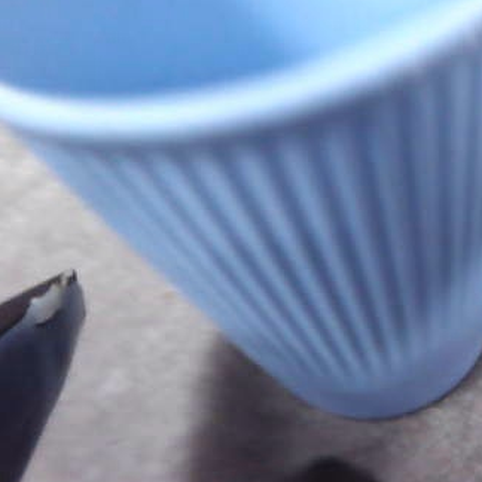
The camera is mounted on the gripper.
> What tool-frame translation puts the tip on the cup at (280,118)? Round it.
Left 0 cm / up 5 cm / back 6 cm.
